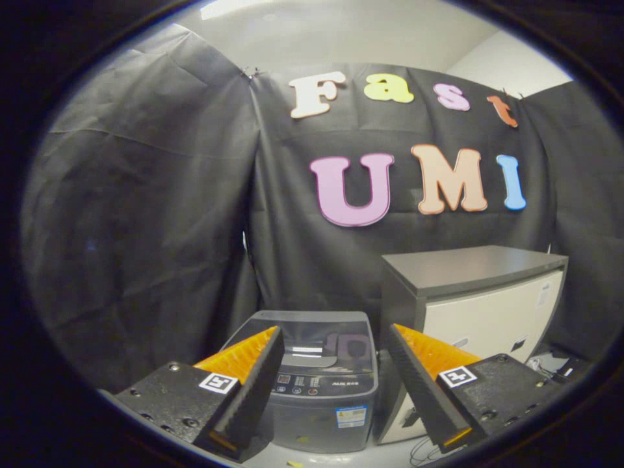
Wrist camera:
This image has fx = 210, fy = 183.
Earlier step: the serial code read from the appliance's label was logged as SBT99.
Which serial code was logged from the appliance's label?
The logged serial code was SBT99.

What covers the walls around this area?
Black cloth or sheeting

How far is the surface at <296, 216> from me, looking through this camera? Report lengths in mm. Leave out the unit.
728

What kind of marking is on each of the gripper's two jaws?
A black-and-white square tag

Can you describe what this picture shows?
Two gripper jaws with orange parts are held open in front of a top-loading washing machine and a cabinet, with colourful letters reading "Fast UMI" on a black backdrop.

